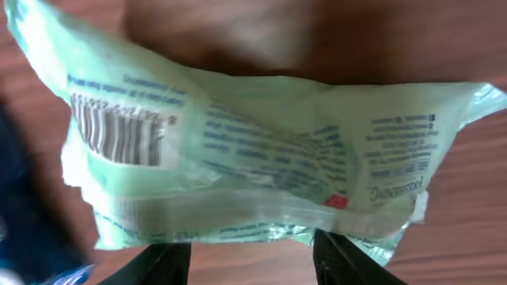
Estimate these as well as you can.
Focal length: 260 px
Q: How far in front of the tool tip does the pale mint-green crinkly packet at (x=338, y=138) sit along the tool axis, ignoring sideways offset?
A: 0.8 cm
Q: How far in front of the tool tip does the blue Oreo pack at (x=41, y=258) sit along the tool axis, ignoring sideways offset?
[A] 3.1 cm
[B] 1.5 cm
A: [A] 3.1 cm
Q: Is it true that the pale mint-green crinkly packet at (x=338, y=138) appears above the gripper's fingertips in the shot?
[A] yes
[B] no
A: [A] yes
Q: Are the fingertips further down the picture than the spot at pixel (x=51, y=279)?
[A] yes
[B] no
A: [B] no
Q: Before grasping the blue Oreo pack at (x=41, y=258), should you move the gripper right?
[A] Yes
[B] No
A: [B] No
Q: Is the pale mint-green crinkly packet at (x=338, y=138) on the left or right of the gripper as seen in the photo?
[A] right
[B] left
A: [A] right
